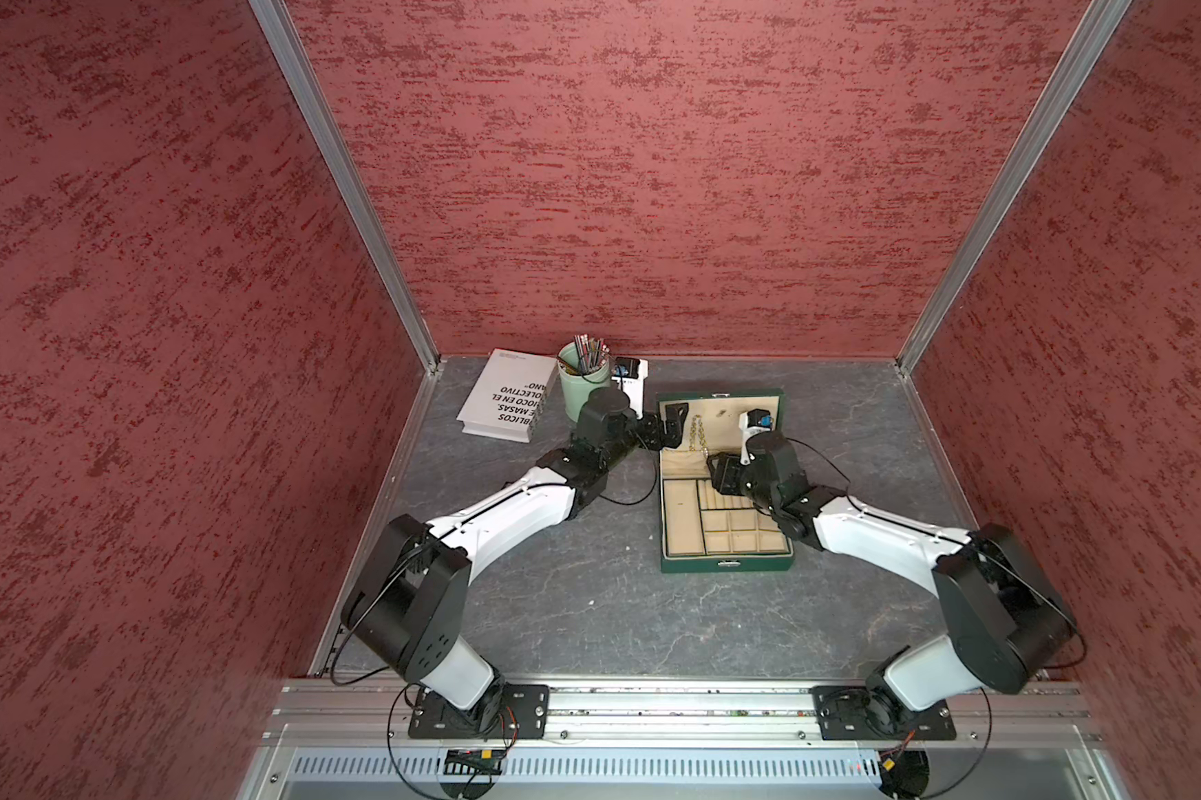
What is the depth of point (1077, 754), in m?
0.737
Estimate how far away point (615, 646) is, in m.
0.818
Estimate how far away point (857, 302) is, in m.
1.145
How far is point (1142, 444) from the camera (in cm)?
67.9
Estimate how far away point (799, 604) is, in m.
0.864
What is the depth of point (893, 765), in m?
0.721
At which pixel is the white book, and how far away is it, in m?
(506, 400), 1.093 m
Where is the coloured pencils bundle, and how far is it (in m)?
(591, 353), 1.042 m
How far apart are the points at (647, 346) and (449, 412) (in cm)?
48.9
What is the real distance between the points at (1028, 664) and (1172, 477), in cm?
41.5
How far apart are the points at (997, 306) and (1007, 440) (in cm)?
25.8
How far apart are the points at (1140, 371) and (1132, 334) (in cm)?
5.2
